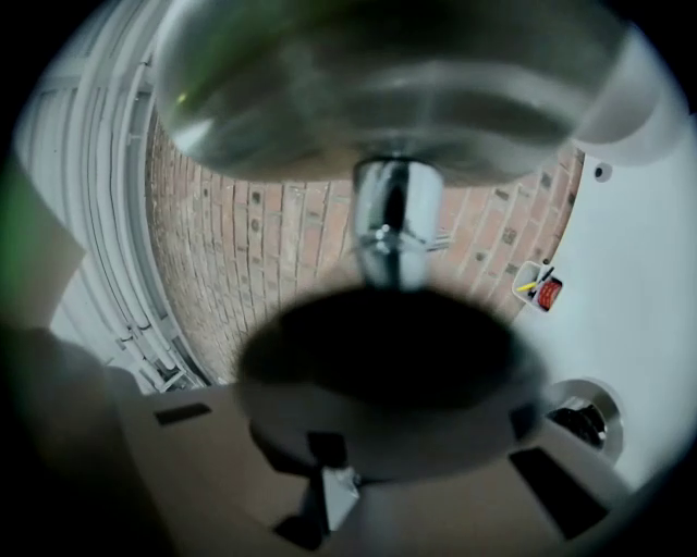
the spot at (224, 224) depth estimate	17.1 inches
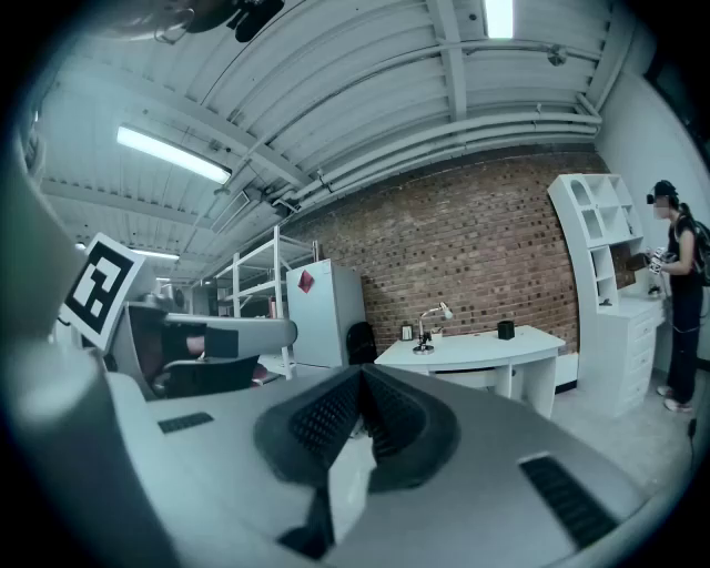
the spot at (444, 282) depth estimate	56.2 inches
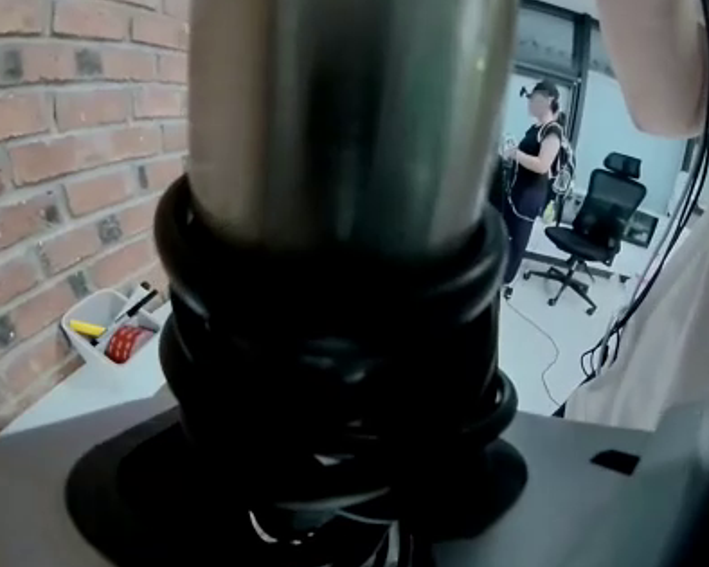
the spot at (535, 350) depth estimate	61.8 inches
